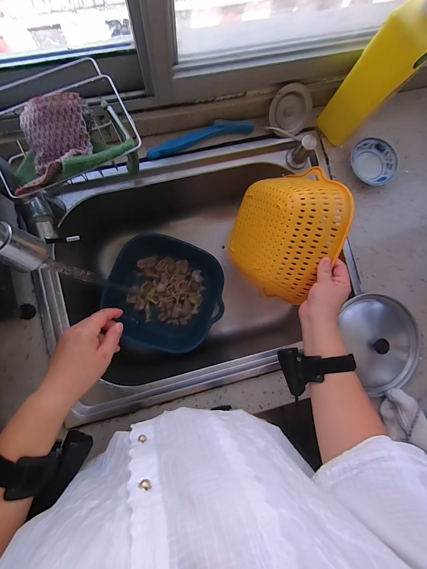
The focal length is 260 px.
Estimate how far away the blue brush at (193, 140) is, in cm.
50.9
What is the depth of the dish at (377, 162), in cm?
52.8
